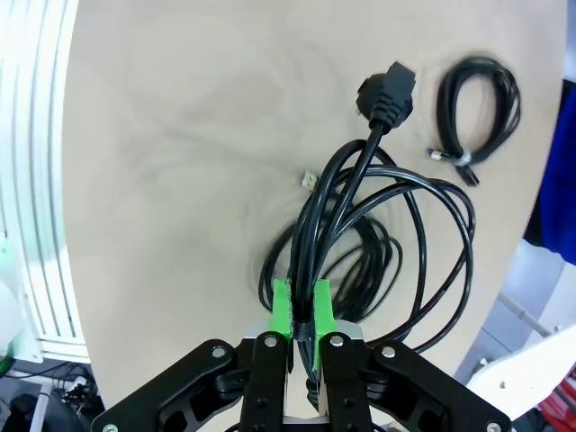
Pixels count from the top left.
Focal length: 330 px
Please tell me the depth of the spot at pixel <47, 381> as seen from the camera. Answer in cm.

123.7

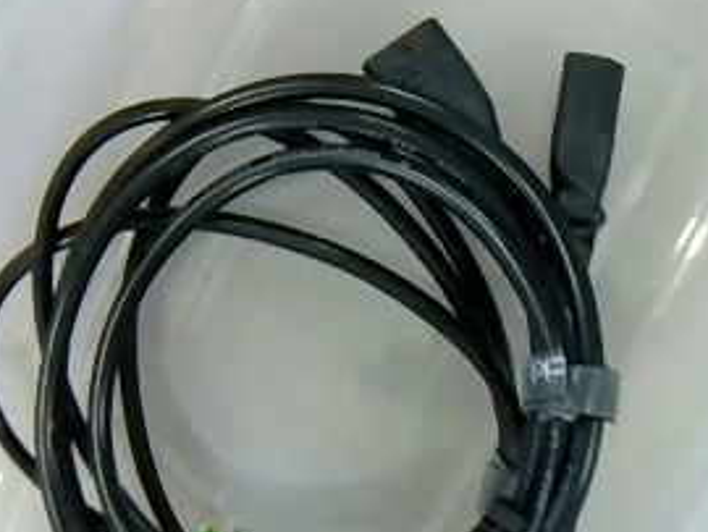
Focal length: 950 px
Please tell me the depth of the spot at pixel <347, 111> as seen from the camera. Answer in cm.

22.9

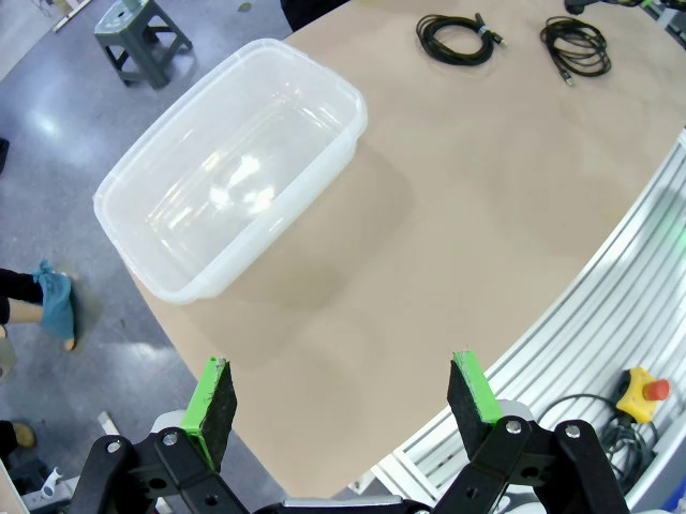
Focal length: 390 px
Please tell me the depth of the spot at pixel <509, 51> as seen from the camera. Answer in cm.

55.7

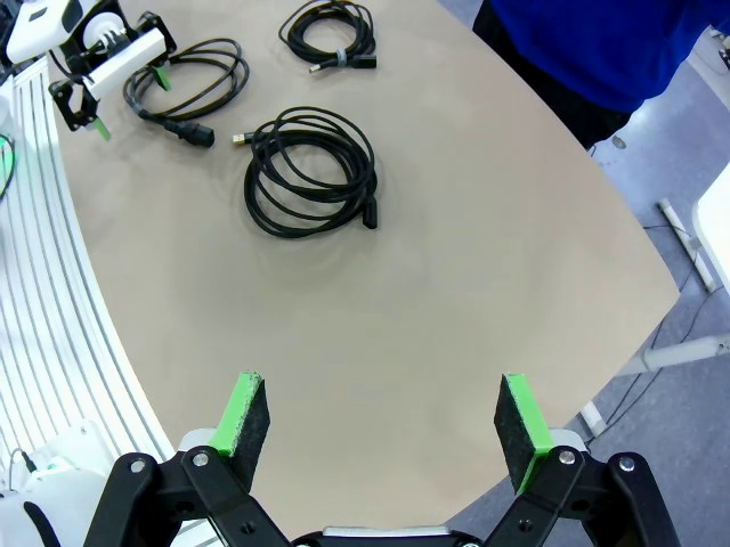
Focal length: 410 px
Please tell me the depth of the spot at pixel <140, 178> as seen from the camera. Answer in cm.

41.1

